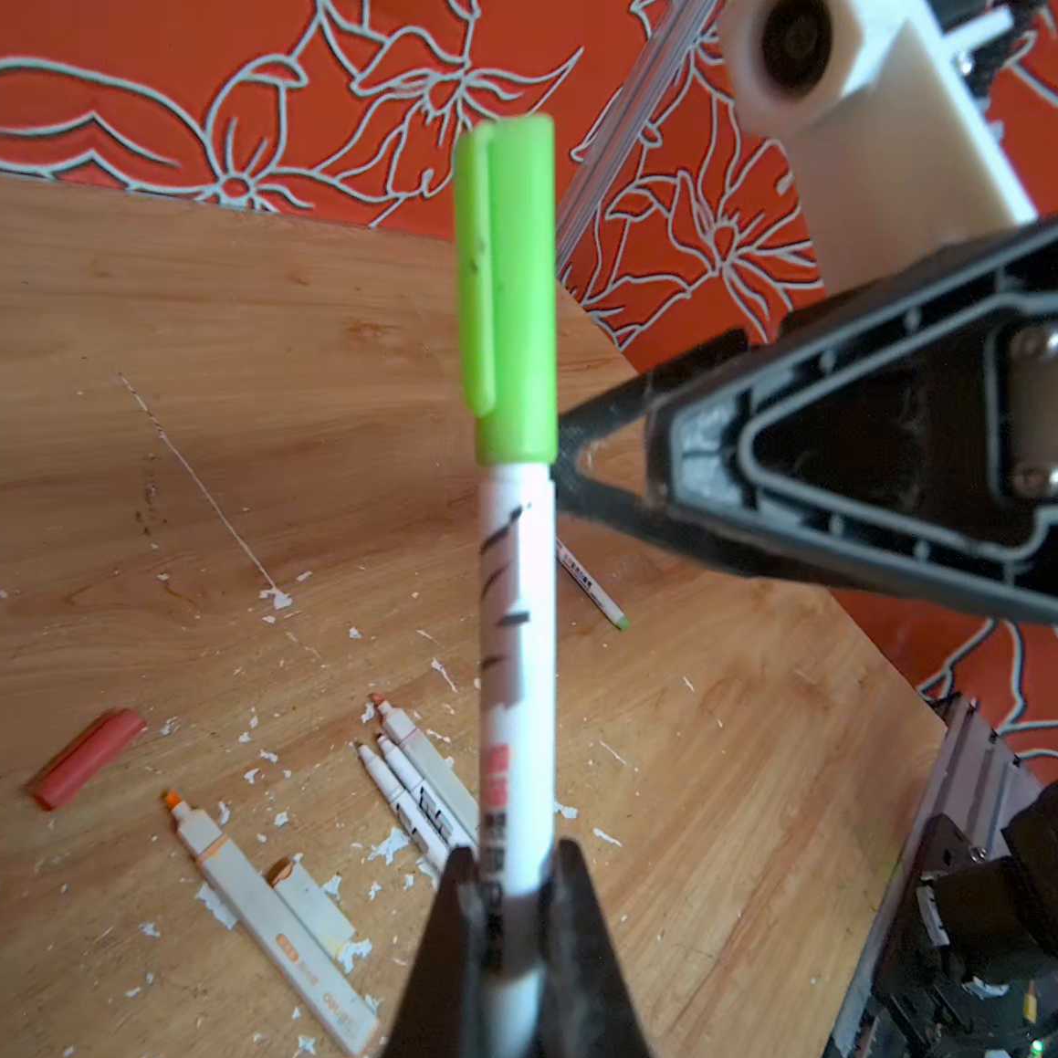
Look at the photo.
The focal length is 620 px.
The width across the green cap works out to 12 millimeters.
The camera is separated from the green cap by 75 millimeters.
